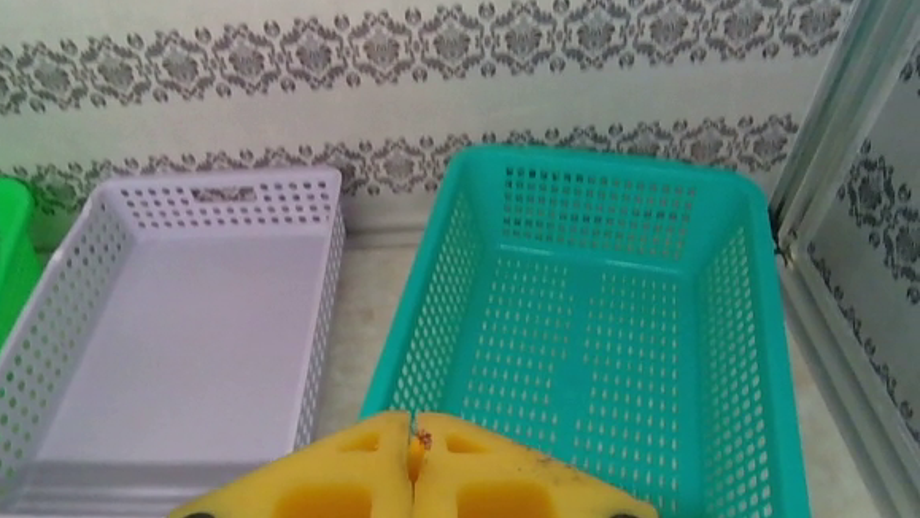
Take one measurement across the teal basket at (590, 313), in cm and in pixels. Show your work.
Real size ≈ 26.6 cm
Opposite edges: (414, 267), (794, 402)
Size in the image = sqrt((794 - 414)^2 + (402 - 267)^2) = 403 px
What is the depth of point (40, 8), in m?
0.508
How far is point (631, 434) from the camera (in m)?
0.479
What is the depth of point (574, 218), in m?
0.586
